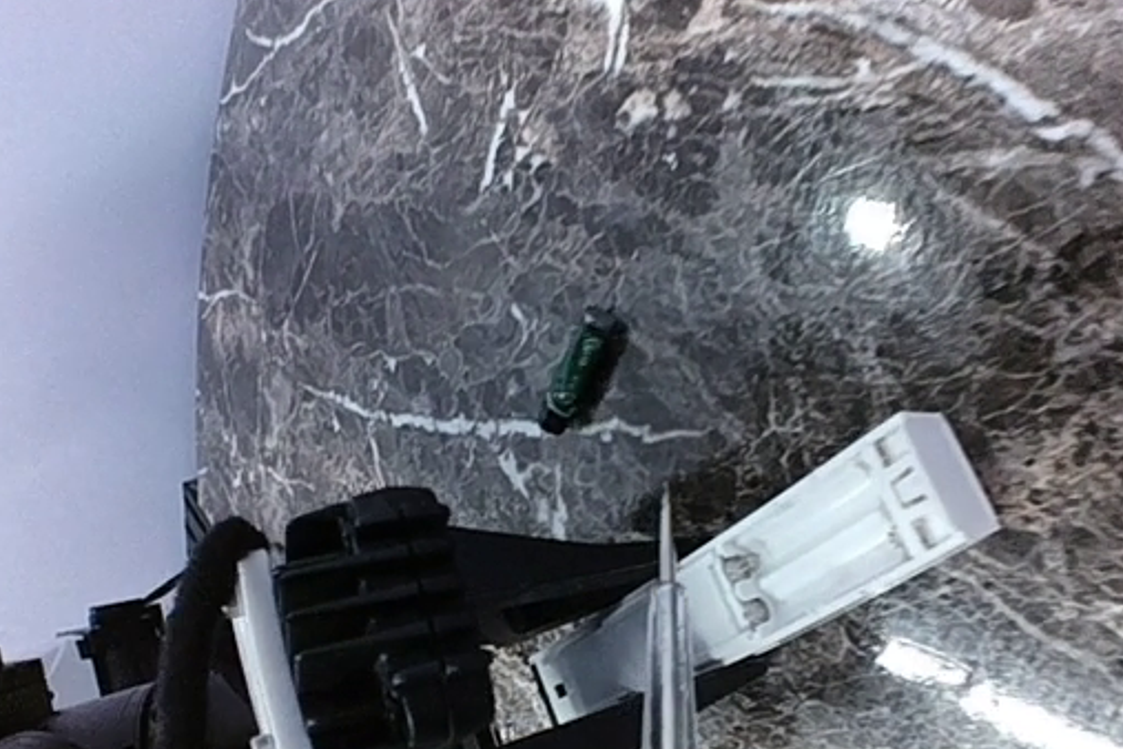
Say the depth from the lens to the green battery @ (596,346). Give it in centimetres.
Approximately 21.8 centimetres.

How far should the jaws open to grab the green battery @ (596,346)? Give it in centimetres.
Approximately 1.6 centimetres.

